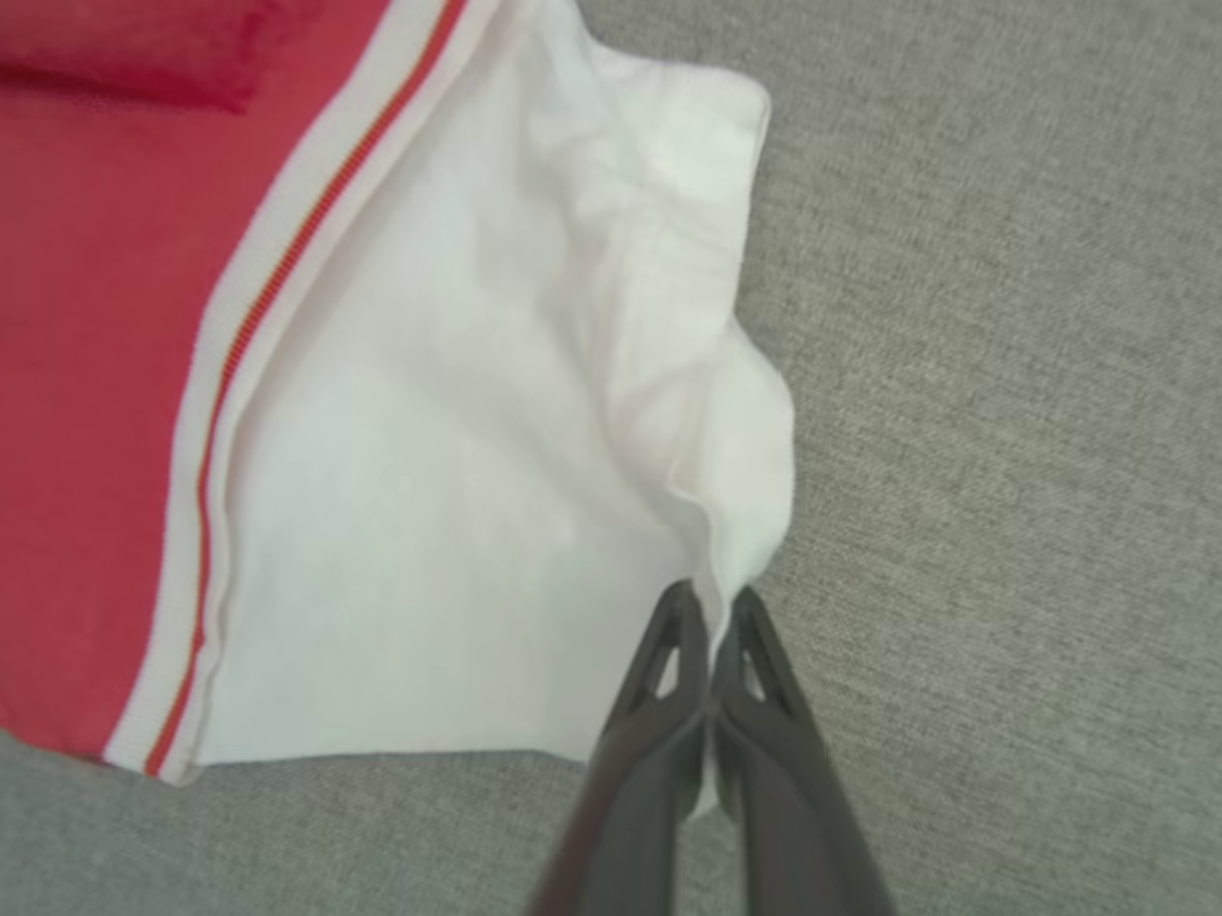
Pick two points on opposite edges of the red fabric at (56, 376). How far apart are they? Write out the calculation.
Real size ≈ 12.9 cm
Edge pixels: (56, 90), (56, 748)
Size in the image = 748 - 90 = 658 px
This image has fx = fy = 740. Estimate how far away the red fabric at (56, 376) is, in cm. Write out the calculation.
Distance from the camera = focal length * real size / size in the image = 740 * 12.9 / 658 = 14.5 cm
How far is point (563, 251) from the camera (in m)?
0.12
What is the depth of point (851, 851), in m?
0.06
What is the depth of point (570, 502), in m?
0.13
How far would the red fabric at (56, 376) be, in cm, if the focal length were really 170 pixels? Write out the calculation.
Distance from the camera = focal length * real size / size in the image = 170 * 12.9 / 658 = 3.3 cm
